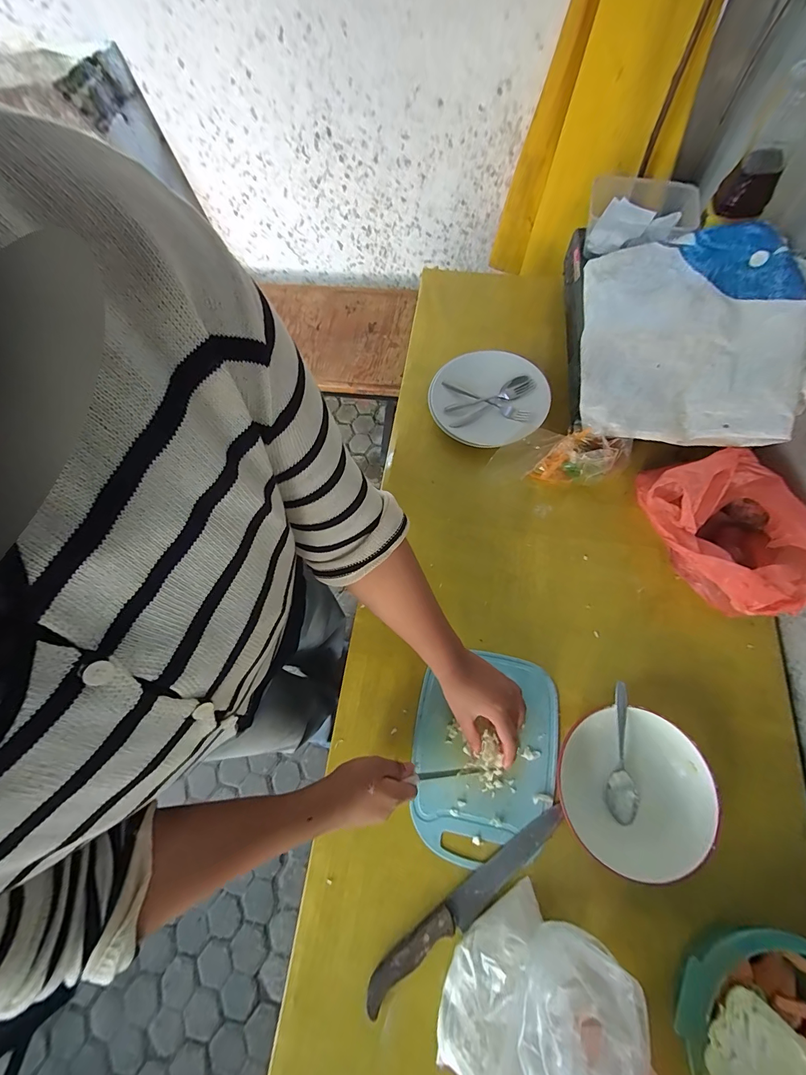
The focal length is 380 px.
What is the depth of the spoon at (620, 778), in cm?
46.7
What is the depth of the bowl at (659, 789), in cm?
46.0
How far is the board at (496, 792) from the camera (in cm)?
50.1
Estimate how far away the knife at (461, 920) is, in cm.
44.1
